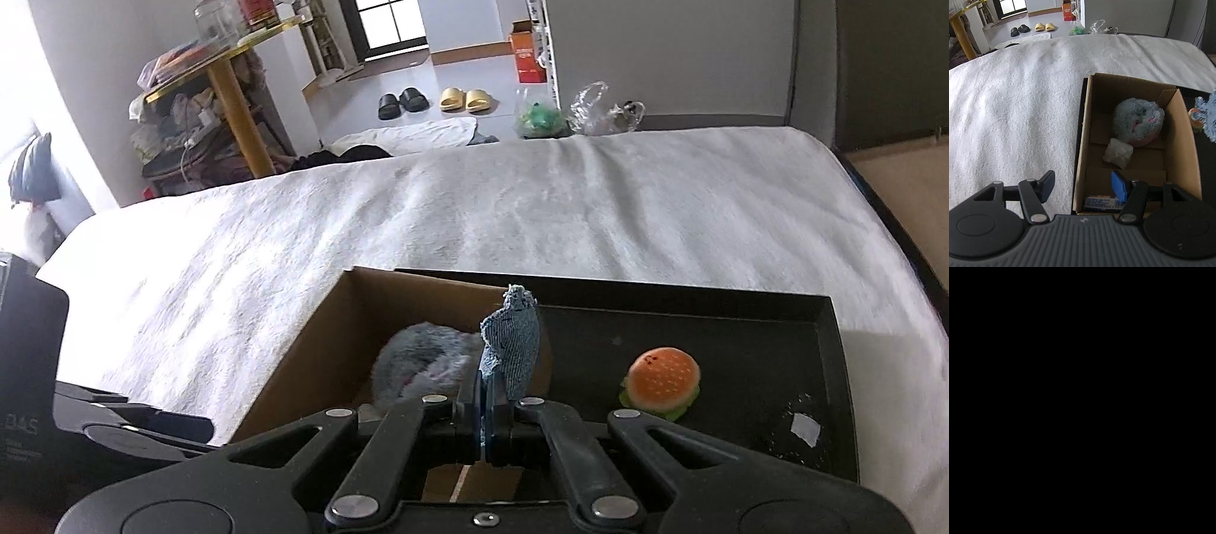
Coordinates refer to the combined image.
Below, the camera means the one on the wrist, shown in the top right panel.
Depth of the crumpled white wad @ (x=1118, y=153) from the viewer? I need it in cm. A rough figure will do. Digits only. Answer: 20
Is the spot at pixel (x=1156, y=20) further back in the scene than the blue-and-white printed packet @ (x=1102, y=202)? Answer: Yes
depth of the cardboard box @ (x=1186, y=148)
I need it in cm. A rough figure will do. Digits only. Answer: 17
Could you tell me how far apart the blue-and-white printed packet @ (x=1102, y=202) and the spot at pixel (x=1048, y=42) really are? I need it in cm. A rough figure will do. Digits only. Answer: 51
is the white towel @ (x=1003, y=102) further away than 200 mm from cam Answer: Yes
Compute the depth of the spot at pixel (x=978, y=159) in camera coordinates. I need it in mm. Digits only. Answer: 246
